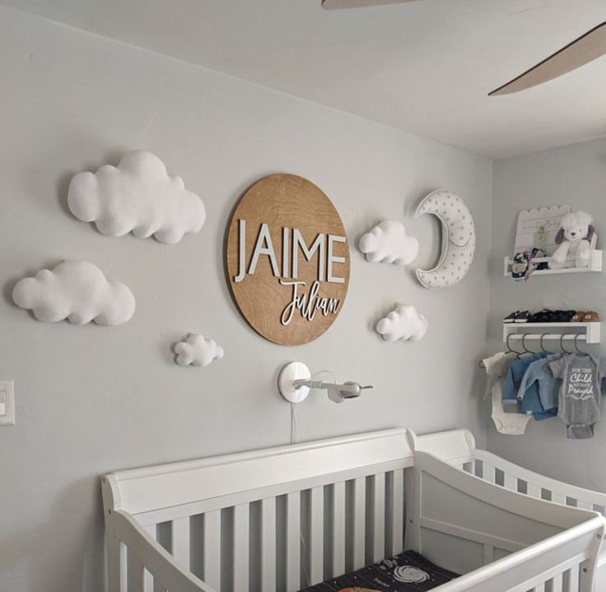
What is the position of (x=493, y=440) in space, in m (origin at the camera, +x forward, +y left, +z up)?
(2.97, -0.93, -0.71)

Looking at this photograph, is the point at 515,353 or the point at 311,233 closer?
the point at 311,233

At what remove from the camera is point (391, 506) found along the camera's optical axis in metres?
2.39

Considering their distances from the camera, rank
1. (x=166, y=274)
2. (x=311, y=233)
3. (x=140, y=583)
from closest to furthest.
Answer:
(x=140, y=583) → (x=166, y=274) → (x=311, y=233)

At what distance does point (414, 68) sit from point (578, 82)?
0.57 m

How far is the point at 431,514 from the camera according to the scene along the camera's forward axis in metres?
2.33

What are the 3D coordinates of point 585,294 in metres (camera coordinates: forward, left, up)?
(2.65, -1.23, 0.01)

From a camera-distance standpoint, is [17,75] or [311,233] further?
[311,233]

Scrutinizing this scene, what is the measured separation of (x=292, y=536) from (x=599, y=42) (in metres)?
1.70

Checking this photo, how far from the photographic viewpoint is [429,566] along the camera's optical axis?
2266 millimetres

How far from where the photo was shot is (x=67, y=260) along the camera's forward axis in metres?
1.66

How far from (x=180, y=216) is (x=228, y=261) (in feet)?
0.77

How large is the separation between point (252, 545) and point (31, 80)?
156 centimetres

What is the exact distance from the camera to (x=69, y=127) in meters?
1.67

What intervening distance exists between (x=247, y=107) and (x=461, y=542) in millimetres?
1729

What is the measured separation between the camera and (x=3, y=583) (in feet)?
5.10

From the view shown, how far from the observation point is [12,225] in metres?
1.58

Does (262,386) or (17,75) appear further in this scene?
(262,386)

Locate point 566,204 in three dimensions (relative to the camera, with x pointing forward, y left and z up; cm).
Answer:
(271, -118, 41)

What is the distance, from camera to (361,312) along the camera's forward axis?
241cm

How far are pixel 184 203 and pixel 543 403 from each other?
68.6 inches

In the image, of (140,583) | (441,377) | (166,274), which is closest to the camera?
(140,583)

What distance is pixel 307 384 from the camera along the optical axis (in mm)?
2119
